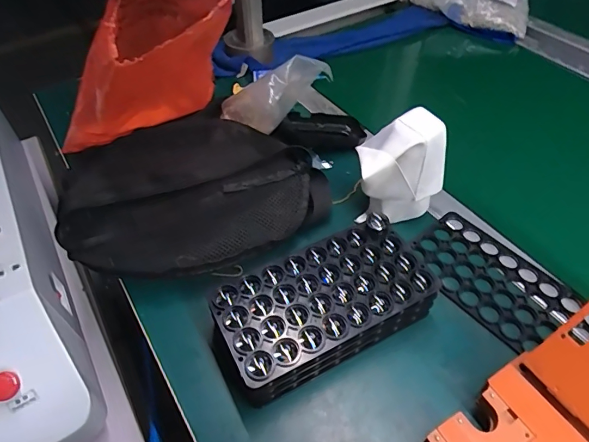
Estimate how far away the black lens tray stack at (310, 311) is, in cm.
39.1
